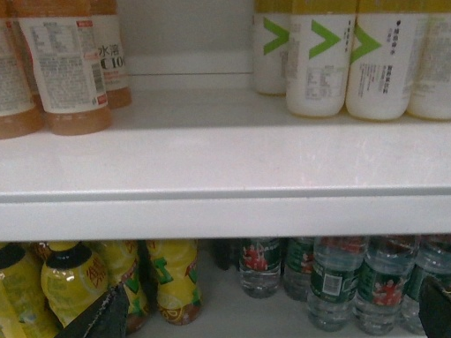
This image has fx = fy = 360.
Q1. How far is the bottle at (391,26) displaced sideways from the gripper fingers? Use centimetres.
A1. Around 13.2 cm to the right.

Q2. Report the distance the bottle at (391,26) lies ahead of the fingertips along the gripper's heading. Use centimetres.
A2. 29.5 cm along the approach axis.

